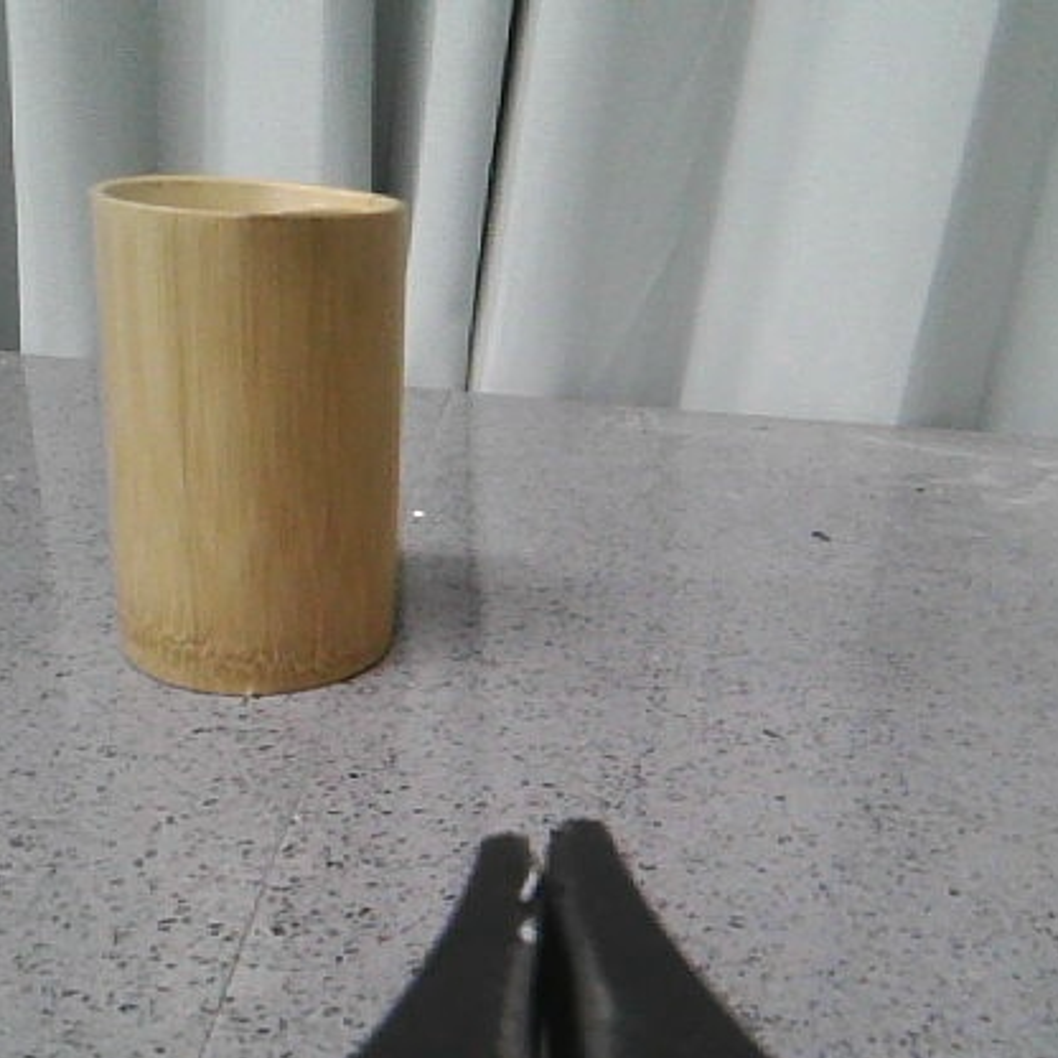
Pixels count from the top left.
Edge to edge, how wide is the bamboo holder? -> 0.077 m.
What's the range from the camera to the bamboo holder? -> 0.300 m.
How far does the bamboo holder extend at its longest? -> 0.146 m.
